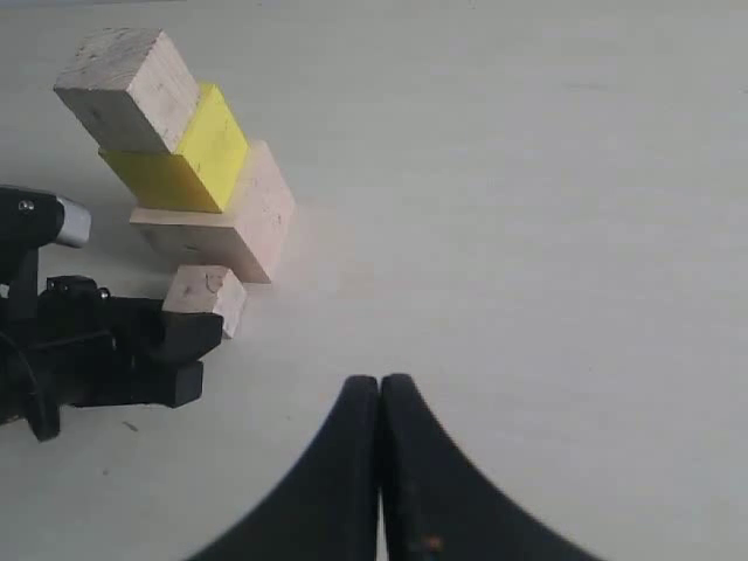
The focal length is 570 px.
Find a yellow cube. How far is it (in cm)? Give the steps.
Pixel: (193, 178)
Edge pixels: (136, 197), (240, 128)
Apparent span = sqrt((240 - 136)**2 + (197 - 128)**2) = 125 px
Physical span ~ 8.4 cm
Distance = focal length * physical span / apparent span = 570 * 8.4 / 125 = 38.3 cm
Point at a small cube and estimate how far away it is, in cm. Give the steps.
Pixel: (203, 289)
Edge pixels: (173, 279), (242, 309)
Apparent span = sqrt((242 - 173)**2 + (309 - 279)**2) = 75 px
Physical span ~ 5.4 cm
Distance = focal length * physical span / apparent span = 570 * 5.4 / 75 = 41.0 cm
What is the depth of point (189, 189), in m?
0.369
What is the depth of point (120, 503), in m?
0.384
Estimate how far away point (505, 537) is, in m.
0.064
